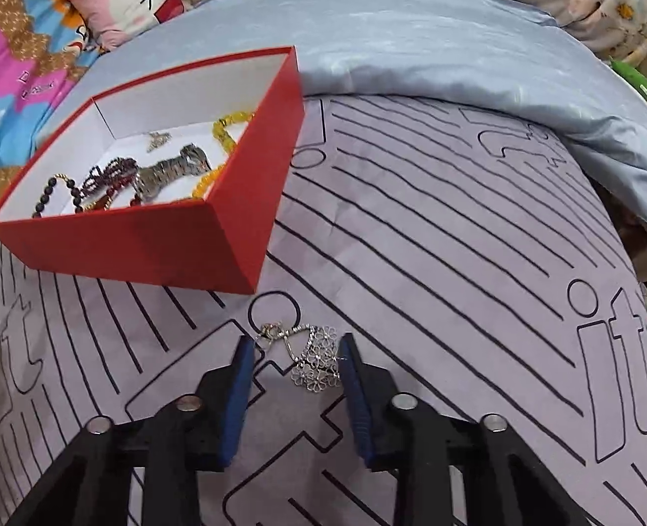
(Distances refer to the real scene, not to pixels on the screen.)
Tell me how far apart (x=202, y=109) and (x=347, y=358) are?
0.840 feet

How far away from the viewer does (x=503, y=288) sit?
141mm

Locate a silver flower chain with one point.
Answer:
[317,362]

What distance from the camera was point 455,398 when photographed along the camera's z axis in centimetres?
11.5

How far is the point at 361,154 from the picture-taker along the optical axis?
0.205 m

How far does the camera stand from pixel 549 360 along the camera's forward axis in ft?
0.381

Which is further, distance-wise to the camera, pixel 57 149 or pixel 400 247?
pixel 57 149

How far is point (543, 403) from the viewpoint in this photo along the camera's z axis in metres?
0.105

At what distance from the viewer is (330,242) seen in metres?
0.165

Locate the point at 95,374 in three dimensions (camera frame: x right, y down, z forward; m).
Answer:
(-0.125, 0.062, 0.128)

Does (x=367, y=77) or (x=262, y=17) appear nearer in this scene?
(x=367, y=77)

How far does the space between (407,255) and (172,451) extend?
0.137m

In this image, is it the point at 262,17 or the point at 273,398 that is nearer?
the point at 273,398

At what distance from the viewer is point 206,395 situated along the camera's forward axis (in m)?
0.079

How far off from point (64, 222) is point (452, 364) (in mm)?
196

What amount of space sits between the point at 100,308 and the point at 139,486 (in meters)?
0.108

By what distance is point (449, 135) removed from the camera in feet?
0.706

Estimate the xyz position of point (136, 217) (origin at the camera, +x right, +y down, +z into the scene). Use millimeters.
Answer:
(-75, -19, 106)
